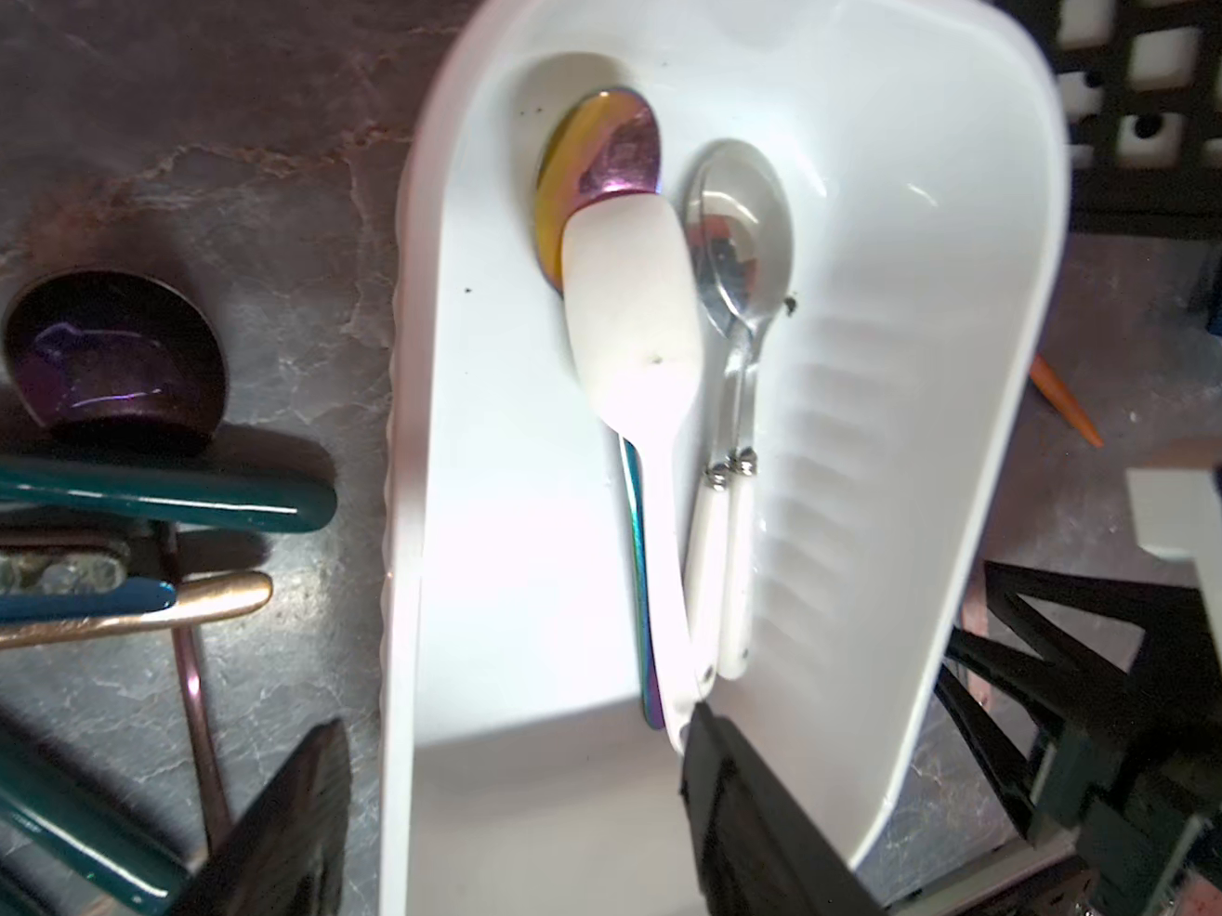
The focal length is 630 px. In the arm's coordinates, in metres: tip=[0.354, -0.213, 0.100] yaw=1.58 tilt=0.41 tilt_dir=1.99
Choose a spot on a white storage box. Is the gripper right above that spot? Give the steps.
White storage box: pixel (779, 43)
Spot straight below the gripper: (399, 488)
Gap right in the picture ~ 0.090 m
Gap up in the picture ~ 0.107 m
Picture right, in the arm's axes = (cos(yaw), sin(yaw)) = (cos(1.58), sin(1.58)) = (-0.009, 1.000)
Picture up, in the arm's axes = (-sin(yaw), cos(yaw)) = (-1.000, -0.009)
Move = gap right * picture right + gap up * picture up = 0.090 * (-0.009, 1.000) + 0.107 * (-1.000, -0.009) = (-0.108, 0.089) m
Goal = tip + move = (0.354, -0.213) + (-0.108, 0.089) = (0.246, -0.124) m
Length of the move = sqrt((-0.108)**2 + 0.089**2) = 0.140 m
Lined up (within 0.02 m)? 0.140 >= 0.02, so no
